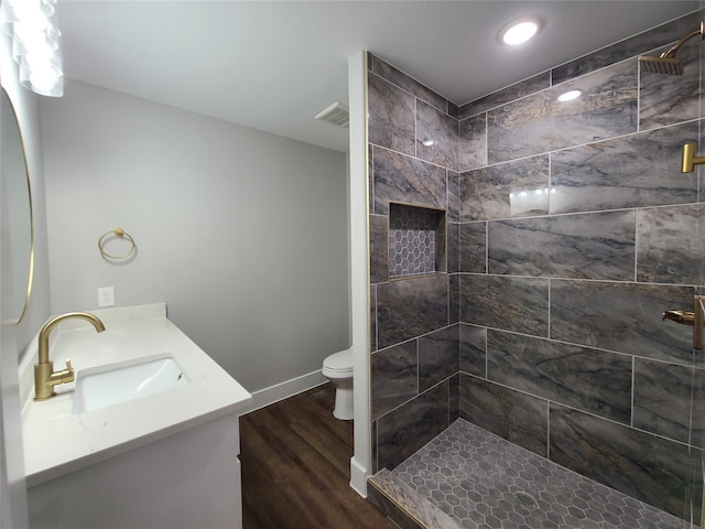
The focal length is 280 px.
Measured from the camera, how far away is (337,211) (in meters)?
2.93

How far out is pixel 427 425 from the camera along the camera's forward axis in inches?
72.7

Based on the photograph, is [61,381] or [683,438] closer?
[61,381]

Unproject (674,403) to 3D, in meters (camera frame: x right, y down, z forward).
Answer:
(1.50, 0.65, 1.32)

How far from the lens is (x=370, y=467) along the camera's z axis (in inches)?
60.2

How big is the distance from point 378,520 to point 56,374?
59.5 inches

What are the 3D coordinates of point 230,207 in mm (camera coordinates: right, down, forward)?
(-958, -446, 2230)

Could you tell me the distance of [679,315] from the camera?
3.16 feet

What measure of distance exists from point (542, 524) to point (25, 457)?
76.9 inches

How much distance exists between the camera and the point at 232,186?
88.0 inches

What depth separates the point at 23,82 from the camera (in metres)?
1.04

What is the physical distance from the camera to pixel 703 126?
1.14 m

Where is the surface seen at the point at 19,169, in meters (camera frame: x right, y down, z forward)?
(-1.29, -0.37, 1.09)

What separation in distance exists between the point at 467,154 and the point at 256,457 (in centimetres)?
247

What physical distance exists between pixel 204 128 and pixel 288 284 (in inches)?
54.5

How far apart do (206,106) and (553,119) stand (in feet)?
7.25

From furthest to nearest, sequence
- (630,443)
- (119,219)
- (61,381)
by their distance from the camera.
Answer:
(119,219)
(630,443)
(61,381)

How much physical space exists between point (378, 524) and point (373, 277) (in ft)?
3.96

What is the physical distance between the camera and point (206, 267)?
2135mm

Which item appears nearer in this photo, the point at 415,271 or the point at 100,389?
the point at 100,389

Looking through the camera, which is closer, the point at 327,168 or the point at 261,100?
the point at 261,100

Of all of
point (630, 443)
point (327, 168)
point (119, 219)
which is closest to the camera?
point (630, 443)

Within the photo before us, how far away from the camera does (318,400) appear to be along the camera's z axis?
2.50 meters
